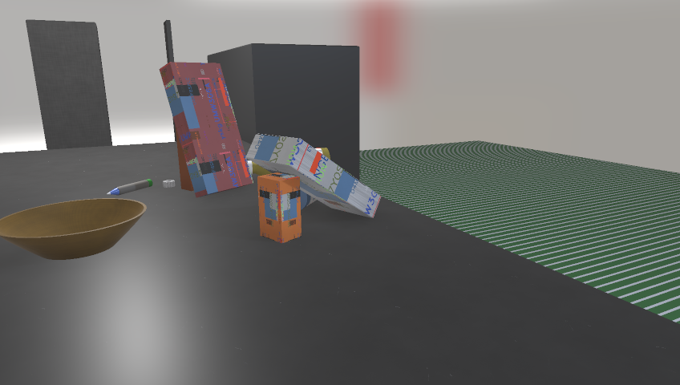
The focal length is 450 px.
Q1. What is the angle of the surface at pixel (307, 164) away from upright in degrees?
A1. 0

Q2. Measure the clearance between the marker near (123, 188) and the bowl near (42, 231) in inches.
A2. 7.7

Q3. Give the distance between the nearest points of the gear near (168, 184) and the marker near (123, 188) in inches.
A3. 0.8

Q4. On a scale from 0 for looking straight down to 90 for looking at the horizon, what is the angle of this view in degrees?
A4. 76

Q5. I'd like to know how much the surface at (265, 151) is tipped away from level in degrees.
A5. 57

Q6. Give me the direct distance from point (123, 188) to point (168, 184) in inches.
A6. 3.5

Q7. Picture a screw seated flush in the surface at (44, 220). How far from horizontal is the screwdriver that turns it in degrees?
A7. 44

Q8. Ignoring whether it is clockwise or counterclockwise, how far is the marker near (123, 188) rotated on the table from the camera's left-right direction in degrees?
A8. 66

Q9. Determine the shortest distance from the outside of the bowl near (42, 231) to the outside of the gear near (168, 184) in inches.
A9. 10.4

